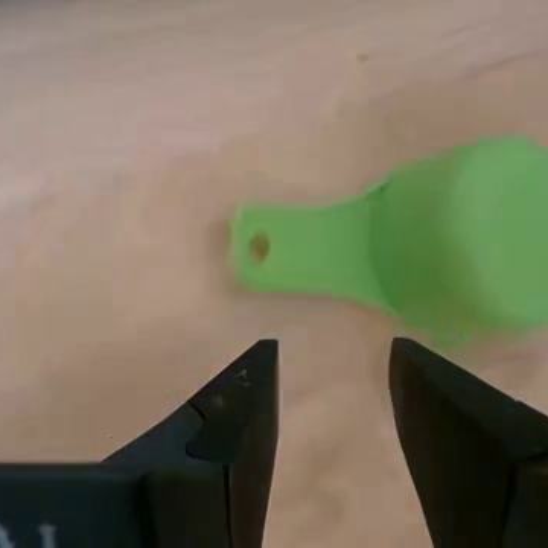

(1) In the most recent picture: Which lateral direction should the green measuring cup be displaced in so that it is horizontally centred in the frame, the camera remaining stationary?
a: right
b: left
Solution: b
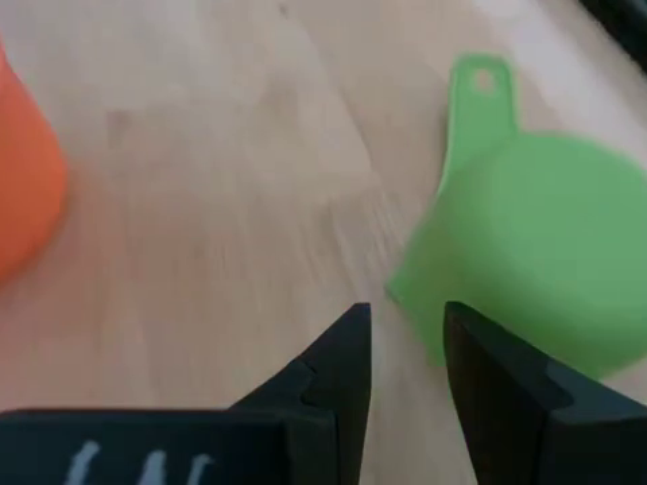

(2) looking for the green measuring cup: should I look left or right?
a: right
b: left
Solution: a
